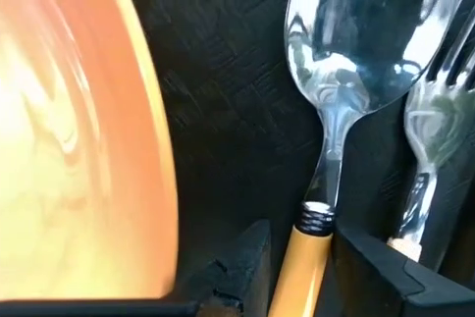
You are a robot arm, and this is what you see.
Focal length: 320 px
Question: Gripper-to-spoon located at (322, 117) alignment offset, please.
Answer: Right by 4 mm, up by 39 mm

Question: Before grasping the orange plate located at (52, 147), should you move the gripper right? Reply YES or NO.
Answer: NO

Question: how far left right up down to get on the fork located at (441, 117)
Answer: Right by 40 mm, up by 39 mm

Question: What distance is the fork located at (441, 117) from the camera at?
Answer: 97 mm

